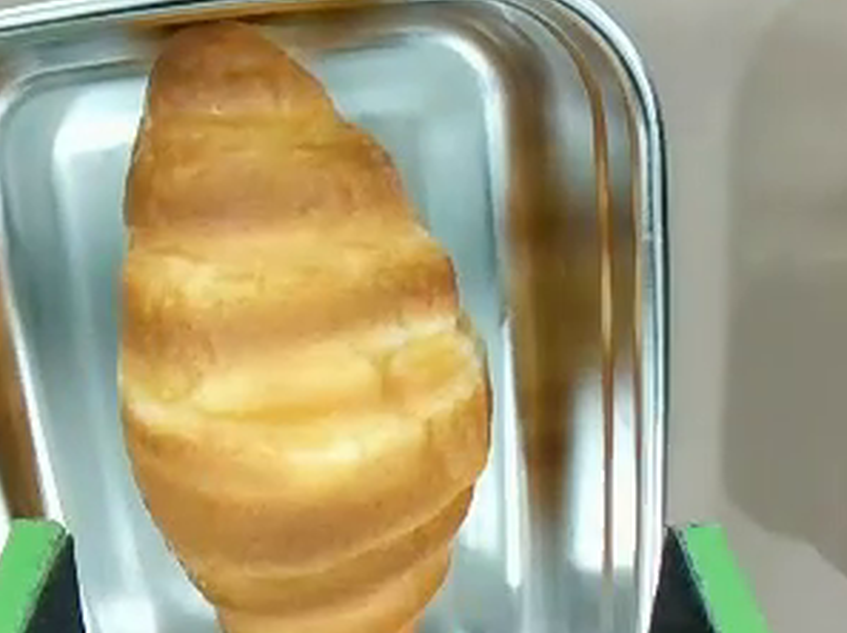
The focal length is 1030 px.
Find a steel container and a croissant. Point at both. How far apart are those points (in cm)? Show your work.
Steel container: pixel (631, 289), depth ≈ 16.7 cm
Croissant: pixel (303, 403), depth ≈ 16.6 cm
Gap across the image ≈ 5.7 cm
Depth gap = 16.7 − 16.6 = 0.1 cm
Distance = √(gap across the image² + depth gap²) = √(5.7² + 0.1²) = 5.7 cm
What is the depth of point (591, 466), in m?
0.19
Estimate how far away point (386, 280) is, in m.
0.17
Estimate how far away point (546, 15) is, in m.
0.15
